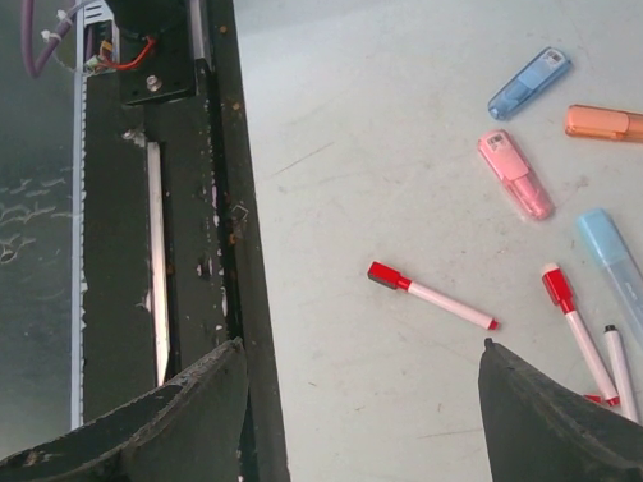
gripper nearer the red-capped marker at column 556, row 284 vs the orange highlighter at column 595, row 123: The red-capped marker.
required lateral move for the pink marker at column 384, row 274: Right.
gripper advance needed to reach the pink marker at column 384, row 274: 19.5 cm.
